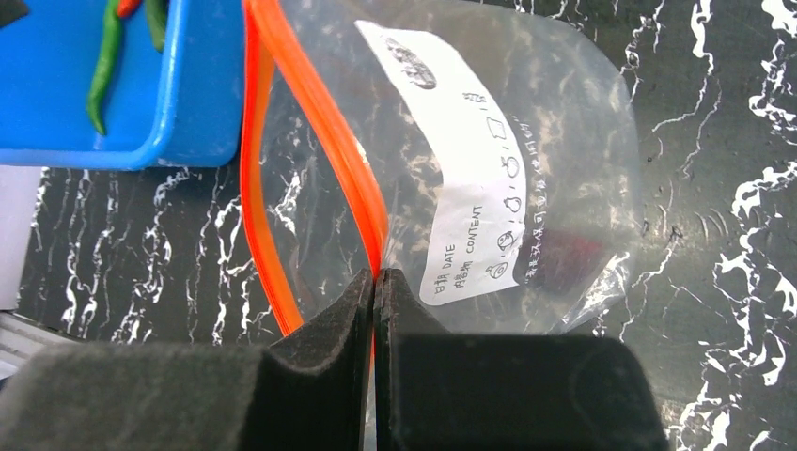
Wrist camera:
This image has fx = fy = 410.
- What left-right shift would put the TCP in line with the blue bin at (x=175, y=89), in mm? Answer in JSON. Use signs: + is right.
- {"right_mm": -184}
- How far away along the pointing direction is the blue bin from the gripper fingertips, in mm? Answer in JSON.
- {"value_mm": 242}
